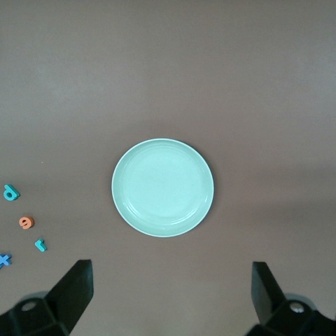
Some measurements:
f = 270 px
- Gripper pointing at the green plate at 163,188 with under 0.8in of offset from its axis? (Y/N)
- N
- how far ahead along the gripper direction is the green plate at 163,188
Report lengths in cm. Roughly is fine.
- Estimated 38cm.
